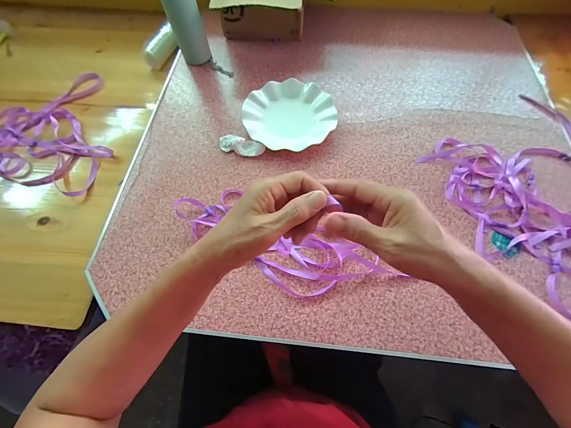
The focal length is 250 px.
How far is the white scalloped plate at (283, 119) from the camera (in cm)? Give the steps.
Endpoints: (241, 114), (337, 114)
Real size ≈ 19.8 cm
Size in pixels = 337 - 241 = 96 px
Distance from the camera = focal length × real size / size in pixels = 250 × 19.8 / 96 = 51.6 cm
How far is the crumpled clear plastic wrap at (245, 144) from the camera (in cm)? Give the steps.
Endpoints: (219, 140), (264, 151)
Real size ≈ 9.1 cm
Size in pixels = √((264 - 219)² + (151 - 140)²) = 46 px
Distance from the camera = focal length × real size / size in pixels = 250 × 9.1 / 46 = 49.5 cm
